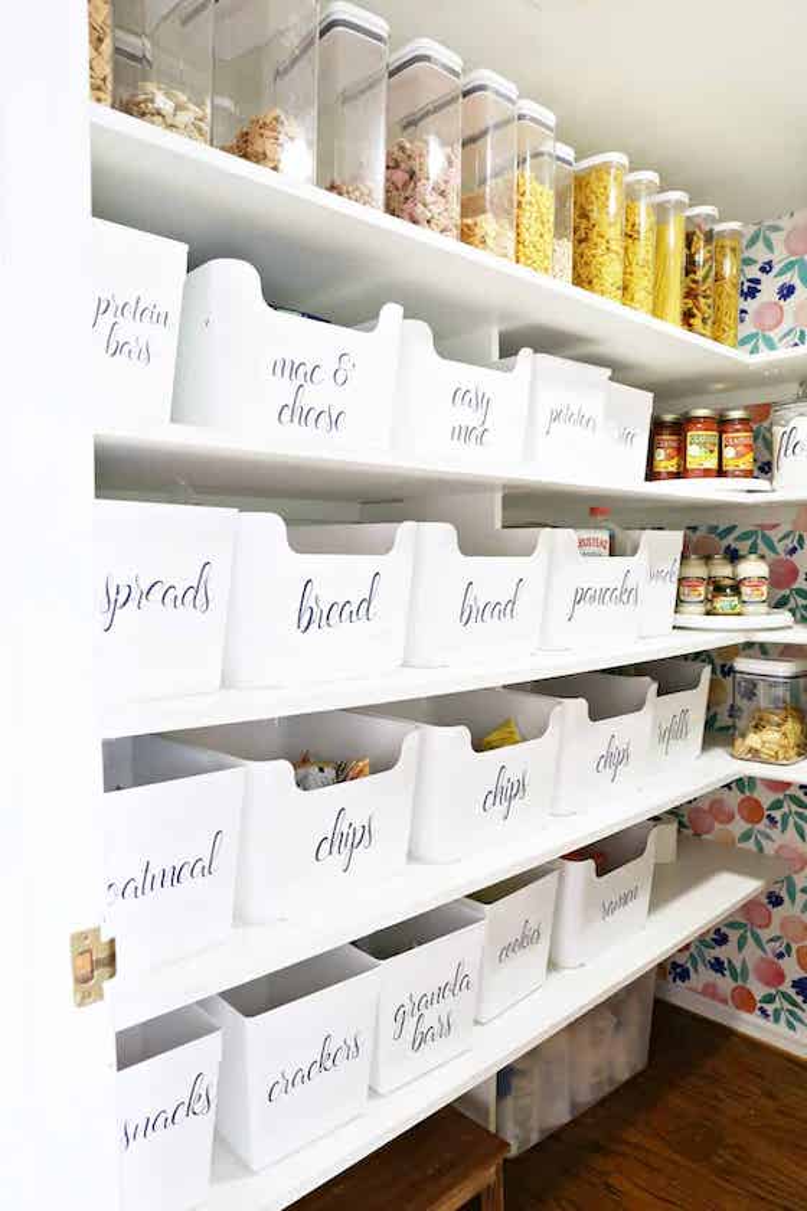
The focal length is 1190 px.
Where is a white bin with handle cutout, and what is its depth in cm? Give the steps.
Position in the image: (283, 369)
Edges: (182, 329), (389, 410)
Size in the image = sqrt((389 - 182)**2 + (410 - 329)**2) = 222 px
Actual size ~ 25.7 cm
Depth = focal length * actual size / size in the image = 1190 * 25.7 / 222 = 137.8 cm
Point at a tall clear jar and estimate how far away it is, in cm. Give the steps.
Position in the image: (424, 136)
Edges: (422, 38), (425, 227)
Size in the image = sqrt((425 - 422)**2 + (227 - 38)**2) = 189 px
Actual size ~ 24.8 cm
Depth = focal length * actual size / size in the image = 1190 * 24.8 / 189 = 156.1 cm
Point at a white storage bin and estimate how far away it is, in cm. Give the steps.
Position in the image: (324, 818)
Edges: (261, 921), (359, 717)
Size in the image = sqrt((359 - 261)**2 + (921 - 717)**2) = 226 px
Actual size ~ 28.7 cm
Depth = focal length * actual size / size in the image = 1190 * 28.7 / 226 = 151.1 cm
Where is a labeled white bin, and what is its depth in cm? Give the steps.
Position in the image: (169, 849)
Edges: (166, 962), (169, 740)
Size in the image = sqrt((169 - 166)**2 + (962 - 740)**2) = 222 px
Actual size ~ 24.7 cm
Depth = focal length * actual size / size in the image = 1190 * 24.7 / 222 = 132.4 cm
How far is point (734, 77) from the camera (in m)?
1.847
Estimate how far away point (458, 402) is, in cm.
163.2
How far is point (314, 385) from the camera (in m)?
1.416
